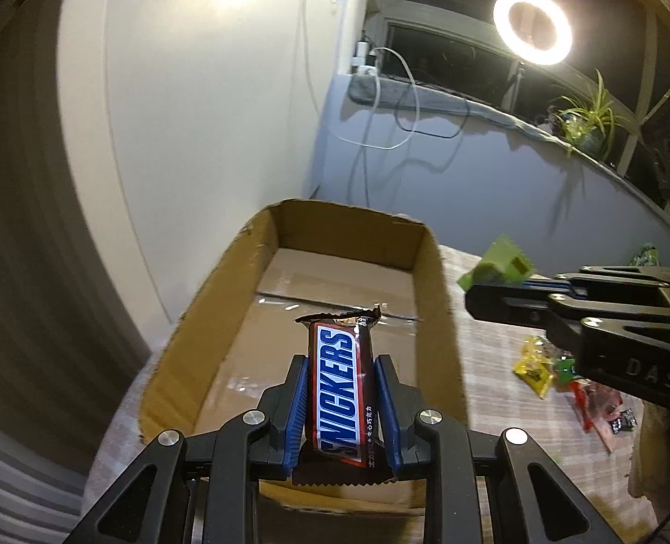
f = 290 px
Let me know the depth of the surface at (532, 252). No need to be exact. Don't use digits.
seven hundred forty-three millimetres
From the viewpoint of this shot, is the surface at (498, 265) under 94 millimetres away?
no
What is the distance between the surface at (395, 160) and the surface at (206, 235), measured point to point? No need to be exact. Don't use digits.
five hundred sixty-nine millimetres
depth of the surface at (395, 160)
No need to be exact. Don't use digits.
seven hundred three millimetres
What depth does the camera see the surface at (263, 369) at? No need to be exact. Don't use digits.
two hundred seven millimetres
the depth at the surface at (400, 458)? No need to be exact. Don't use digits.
sixty-four millimetres
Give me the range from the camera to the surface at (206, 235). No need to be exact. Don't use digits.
two hundred ninety millimetres
